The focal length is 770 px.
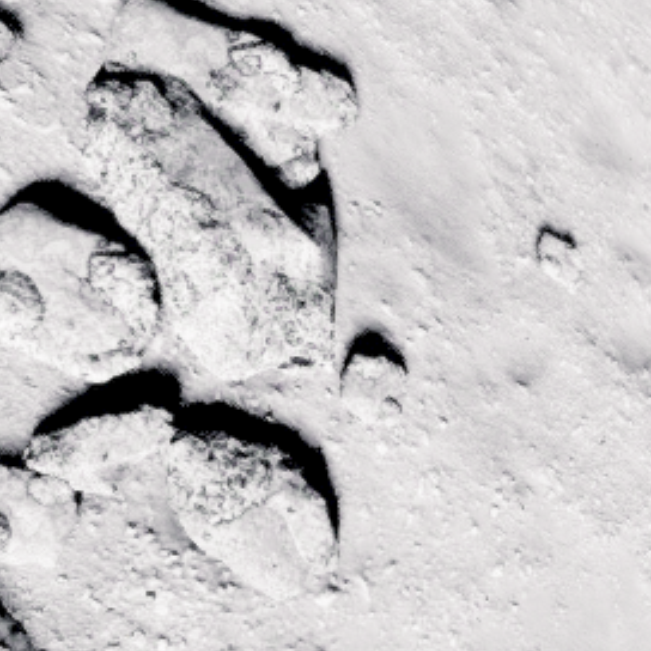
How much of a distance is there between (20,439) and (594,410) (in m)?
4.33

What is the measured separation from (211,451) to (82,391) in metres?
0.76

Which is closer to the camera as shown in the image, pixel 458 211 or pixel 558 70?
pixel 458 211

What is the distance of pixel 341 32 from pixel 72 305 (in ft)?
11.2

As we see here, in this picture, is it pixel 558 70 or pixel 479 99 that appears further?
pixel 558 70

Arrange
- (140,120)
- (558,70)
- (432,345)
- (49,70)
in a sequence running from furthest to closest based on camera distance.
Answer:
(558,70)
(432,345)
(49,70)
(140,120)

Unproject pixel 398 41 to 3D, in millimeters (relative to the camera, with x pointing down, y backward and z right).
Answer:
(-2380, -6845, 683)

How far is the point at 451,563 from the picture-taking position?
16.6 ft

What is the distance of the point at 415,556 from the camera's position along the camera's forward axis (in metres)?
4.97

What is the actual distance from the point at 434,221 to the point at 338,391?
181cm

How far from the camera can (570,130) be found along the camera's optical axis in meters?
7.54

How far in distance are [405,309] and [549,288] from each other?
5.21ft

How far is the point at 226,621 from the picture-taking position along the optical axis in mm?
4307

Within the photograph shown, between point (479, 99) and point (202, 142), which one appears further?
point (479, 99)

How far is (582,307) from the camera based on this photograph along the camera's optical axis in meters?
6.67

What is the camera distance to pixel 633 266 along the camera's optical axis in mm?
7226

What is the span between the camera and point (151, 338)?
4.82 metres

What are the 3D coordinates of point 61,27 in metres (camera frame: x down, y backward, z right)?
(-1.81, -5.42, -1.56)

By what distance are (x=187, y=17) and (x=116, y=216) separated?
1.57m

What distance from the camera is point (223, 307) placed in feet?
15.4

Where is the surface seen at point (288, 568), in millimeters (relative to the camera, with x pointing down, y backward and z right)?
(1418, -4418, -196)

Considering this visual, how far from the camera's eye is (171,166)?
477cm

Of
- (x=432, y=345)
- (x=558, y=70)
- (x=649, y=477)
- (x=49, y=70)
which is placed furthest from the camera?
(x=558, y=70)
